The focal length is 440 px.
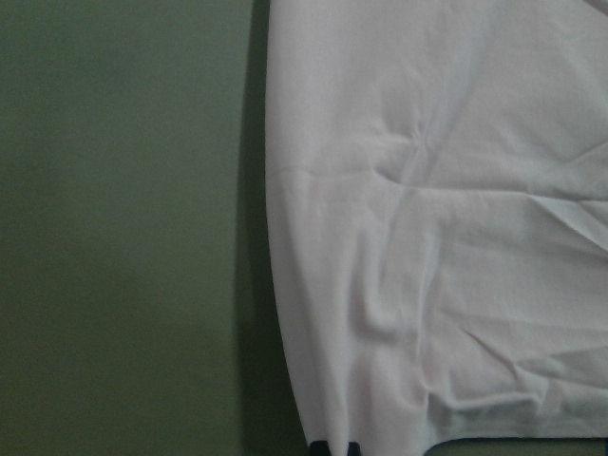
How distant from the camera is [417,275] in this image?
0.188 metres

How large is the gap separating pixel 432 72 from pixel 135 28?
0.130 metres

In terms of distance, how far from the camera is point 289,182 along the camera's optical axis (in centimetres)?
17.8

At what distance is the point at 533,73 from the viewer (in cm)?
21.6

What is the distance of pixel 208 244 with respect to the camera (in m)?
0.176

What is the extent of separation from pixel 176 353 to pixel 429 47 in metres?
0.174

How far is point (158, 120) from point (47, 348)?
9.5cm

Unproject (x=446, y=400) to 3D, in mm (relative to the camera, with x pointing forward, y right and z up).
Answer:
(180, 58, -69)

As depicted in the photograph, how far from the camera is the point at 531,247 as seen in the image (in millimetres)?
205

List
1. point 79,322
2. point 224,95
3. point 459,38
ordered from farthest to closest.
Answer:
1. point 459,38
2. point 224,95
3. point 79,322

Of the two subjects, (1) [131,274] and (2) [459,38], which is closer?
(1) [131,274]

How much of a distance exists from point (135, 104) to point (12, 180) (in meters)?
0.053

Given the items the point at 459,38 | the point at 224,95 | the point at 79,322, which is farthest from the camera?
the point at 459,38

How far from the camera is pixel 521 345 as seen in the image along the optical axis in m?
0.198

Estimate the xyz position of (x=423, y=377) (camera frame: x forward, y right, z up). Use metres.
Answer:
(0.180, 0.048, -0.060)

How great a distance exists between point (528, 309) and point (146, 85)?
19.2cm

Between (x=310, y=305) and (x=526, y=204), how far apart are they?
0.119 meters

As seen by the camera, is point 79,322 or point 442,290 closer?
point 79,322

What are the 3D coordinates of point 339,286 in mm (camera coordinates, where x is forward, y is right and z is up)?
(172, 14, -22)

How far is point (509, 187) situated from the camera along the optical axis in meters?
0.206

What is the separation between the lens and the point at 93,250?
0.167m

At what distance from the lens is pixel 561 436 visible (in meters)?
0.198
